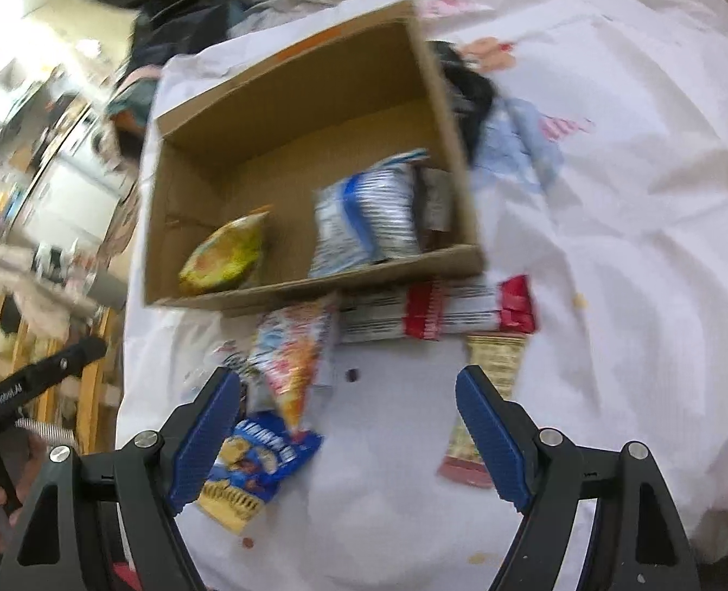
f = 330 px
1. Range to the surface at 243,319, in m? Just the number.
0.315
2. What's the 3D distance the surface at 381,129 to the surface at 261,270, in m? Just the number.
0.179
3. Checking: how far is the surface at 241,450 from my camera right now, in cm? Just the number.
21.6
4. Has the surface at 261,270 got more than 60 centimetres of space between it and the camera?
No.
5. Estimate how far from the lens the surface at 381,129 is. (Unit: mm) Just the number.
287
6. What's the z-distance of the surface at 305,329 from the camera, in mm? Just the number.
218
